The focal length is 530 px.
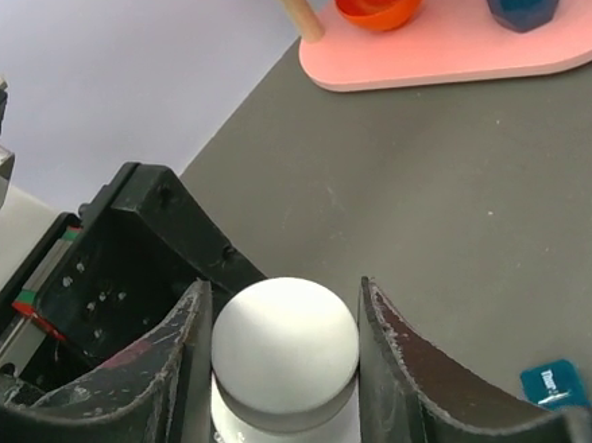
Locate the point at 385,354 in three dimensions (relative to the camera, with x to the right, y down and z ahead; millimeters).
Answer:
(16, 24, 94)

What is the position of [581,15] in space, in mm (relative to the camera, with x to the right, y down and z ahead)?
(288, -208, 522)

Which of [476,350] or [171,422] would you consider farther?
[476,350]

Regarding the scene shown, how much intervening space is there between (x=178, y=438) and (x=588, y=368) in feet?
1.374

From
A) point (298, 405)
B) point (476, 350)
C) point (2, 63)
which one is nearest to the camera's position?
point (298, 405)

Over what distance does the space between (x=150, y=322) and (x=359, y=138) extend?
47.3 centimetres

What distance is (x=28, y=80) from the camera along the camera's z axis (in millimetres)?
620

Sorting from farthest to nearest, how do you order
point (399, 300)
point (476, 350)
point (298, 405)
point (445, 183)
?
1. point (445, 183)
2. point (399, 300)
3. point (476, 350)
4. point (298, 405)

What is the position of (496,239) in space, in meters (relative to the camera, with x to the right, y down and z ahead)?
(0.188, 0.016, 0.490)

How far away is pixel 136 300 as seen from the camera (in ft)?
0.611

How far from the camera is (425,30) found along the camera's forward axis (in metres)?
0.616

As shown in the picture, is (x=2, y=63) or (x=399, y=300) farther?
(x=2, y=63)

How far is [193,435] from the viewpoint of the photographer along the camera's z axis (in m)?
0.089

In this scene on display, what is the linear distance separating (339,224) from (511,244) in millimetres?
184

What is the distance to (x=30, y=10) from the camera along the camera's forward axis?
58.7cm

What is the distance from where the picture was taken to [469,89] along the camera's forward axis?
58.2cm

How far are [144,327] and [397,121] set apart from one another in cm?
48.0

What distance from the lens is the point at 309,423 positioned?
13.0 centimetres

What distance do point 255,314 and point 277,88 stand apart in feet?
2.101

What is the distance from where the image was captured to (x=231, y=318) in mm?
139

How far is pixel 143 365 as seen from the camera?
8.7 cm

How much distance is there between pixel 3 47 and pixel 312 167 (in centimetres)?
37.2
